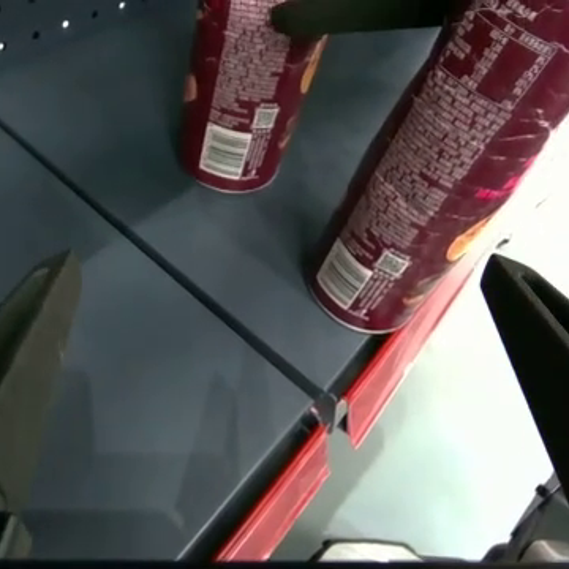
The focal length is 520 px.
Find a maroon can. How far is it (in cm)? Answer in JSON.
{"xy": [252, 65], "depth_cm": 25.1}
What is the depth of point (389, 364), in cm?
28.9
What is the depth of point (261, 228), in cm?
30.5
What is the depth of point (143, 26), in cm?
39.3
